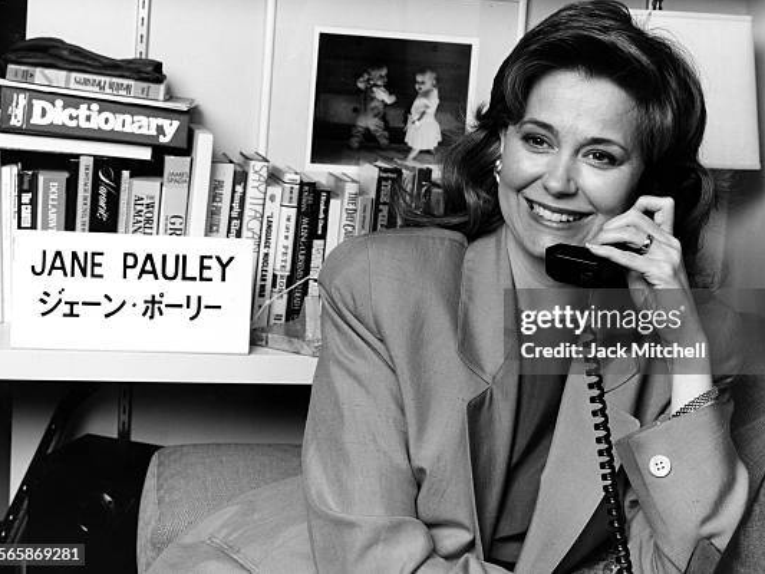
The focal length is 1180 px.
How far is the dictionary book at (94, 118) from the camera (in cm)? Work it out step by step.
Opposite edges: (0, 107), (190, 131)
Actual span ≈ 28.5 cm
Span in the image = √((190 - 0)² + (131 - 107)²) = 192 px
Depth = focal length · actual span / span in the image = 1180 · 28.5 / 192 = 175.2 cm
